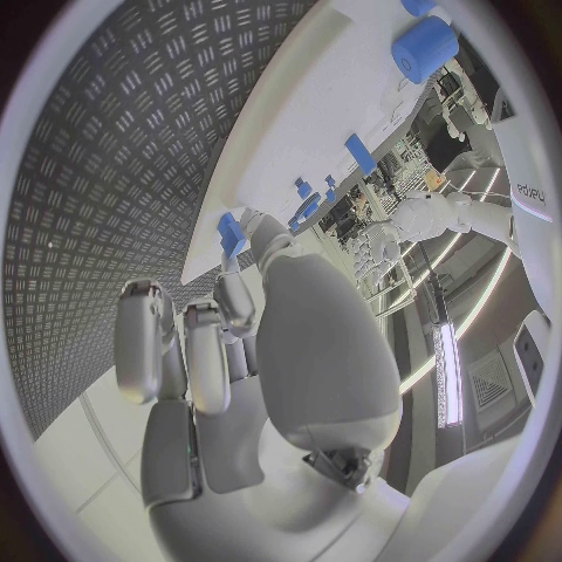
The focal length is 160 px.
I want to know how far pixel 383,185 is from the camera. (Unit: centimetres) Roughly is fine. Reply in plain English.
The z-distance from the camera to pixel 383,185 is 71 cm.
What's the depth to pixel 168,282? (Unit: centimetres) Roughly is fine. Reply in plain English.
In camera coordinates, pixel 168,282 has a depth of 16 cm.
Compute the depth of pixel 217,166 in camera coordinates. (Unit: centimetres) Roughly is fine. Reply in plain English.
Relative to the camera, pixel 217,166 sits at a depth of 9 cm.
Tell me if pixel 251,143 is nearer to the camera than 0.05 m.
no
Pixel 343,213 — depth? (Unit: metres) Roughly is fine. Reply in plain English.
Looking through the camera, pixel 343,213 is about 1.90 m away.
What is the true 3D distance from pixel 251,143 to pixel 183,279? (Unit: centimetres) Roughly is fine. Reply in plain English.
The straight-line distance between pixel 251,143 and pixel 183,279 is 15 cm.
